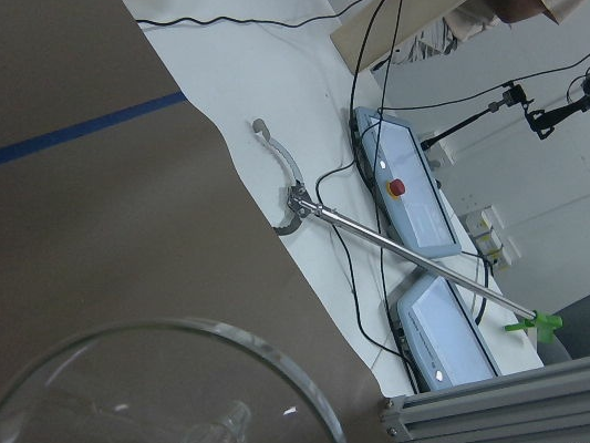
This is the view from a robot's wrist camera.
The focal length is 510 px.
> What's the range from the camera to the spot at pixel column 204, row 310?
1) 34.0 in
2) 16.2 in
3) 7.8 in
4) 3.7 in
2
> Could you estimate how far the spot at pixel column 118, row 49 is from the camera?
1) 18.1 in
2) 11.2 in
1
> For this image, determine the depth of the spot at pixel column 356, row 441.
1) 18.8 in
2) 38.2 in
1
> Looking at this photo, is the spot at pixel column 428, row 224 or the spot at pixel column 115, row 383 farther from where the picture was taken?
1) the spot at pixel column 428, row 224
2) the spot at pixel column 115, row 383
1
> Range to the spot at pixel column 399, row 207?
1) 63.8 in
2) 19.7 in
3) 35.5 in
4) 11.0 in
3
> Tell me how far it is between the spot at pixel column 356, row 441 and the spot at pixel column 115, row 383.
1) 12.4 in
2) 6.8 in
1
